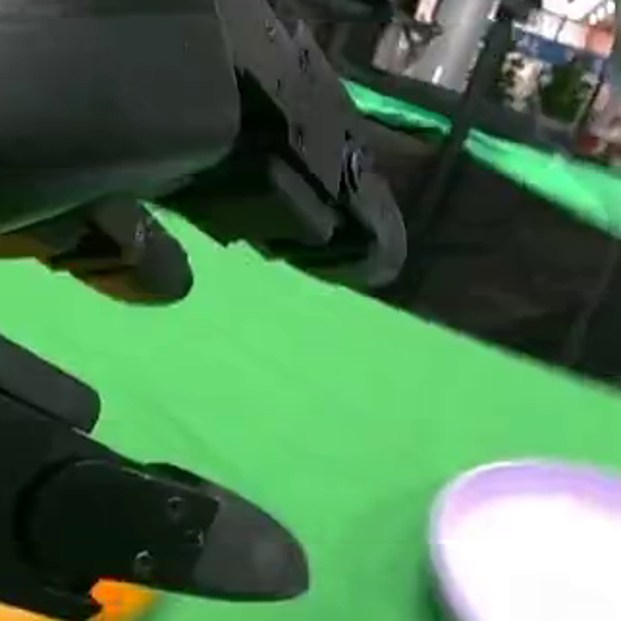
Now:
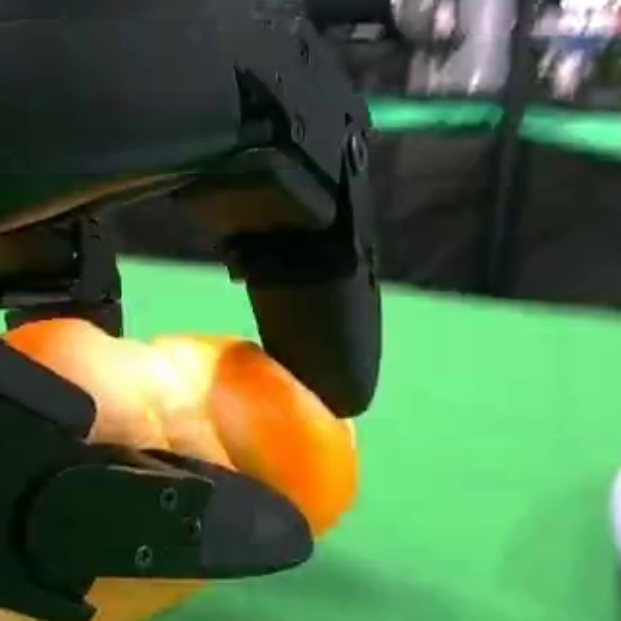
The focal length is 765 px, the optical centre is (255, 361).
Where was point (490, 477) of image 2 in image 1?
[348, 471]
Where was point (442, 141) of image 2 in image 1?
[392, 133]
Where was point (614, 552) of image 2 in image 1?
[425, 556]
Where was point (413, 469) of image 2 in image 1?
[290, 451]
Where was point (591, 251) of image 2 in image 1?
[489, 273]
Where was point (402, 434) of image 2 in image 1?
[287, 418]
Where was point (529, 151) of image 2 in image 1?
[465, 166]
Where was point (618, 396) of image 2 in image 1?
[465, 423]
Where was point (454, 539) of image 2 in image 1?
[307, 516]
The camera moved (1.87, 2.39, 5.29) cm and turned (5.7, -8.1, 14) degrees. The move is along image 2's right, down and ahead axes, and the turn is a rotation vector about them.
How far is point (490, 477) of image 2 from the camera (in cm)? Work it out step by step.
Same point in image 1: (348, 471)
Lens distortion: small
Without the rotation = (348, 471) rotated by (-5.7, 8.1, -14) degrees = (497, 513)
Disparity in y = 513 - 477 = 36 px
Pixels from centre = 513 - 361 = 152 px
Depth = (focal length * move down - pixels from centre * move ahead) / disparity = (765 * 2.39 - 152 * 5.29) / 36 = (1828.35 - 804.08) / 36 = 1024.27 / 36 = 28.5 cm
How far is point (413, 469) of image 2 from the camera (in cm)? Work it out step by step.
Same point in image 1: (290, 451)
Lens distortion: small
Without the rotation = (290, 451) rotated by (-5.7, 8.1, -14) degrees = (431, 506)
Disparity in y = 506 - 469 = 37 px
Pixels from centre = 506 - 361 = 145 px
Depth = (focal length * move down - pixels from centre * move ahead) / disparity = (765 * 2.39 - 145 * 5.29) / 37 = (1828.35 - 767.05) / 37 = 1061.3 / 37 = 28.7 cm
